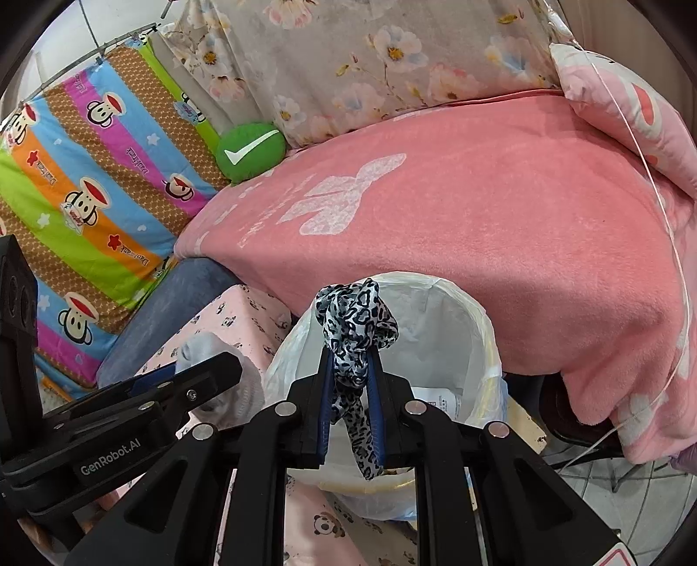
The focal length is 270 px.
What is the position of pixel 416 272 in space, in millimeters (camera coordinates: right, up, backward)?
(76, 24, -305)

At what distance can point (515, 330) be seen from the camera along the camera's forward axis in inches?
10.40

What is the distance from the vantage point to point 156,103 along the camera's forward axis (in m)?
0.742

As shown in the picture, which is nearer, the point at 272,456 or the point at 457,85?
the point at 272,456

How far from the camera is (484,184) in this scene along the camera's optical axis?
319 millimetres

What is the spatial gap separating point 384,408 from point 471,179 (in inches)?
14.56

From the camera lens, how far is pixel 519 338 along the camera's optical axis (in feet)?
0.885

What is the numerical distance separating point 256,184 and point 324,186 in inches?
19.38

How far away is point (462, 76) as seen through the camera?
1.760ft

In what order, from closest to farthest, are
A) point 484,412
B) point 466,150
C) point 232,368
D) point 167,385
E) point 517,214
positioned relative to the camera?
point 167,385
point 232,368
point 484,412
point 517,214
point 466,150

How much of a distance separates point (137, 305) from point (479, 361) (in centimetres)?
121.7

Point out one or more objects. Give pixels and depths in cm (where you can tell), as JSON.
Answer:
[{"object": "leopard-print scrunchie", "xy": [355, 318], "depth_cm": 11.4}, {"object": "striped monkey-print cloth", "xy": [87, 183]}]

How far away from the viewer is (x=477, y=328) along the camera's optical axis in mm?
226

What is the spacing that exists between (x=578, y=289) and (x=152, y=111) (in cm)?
145.9

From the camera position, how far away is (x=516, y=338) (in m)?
0.274

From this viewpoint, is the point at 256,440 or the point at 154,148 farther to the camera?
the point at 154,148

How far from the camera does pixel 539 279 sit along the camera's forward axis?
211 mm

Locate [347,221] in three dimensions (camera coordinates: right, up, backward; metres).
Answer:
(-0.004, 0.110, -0.407)
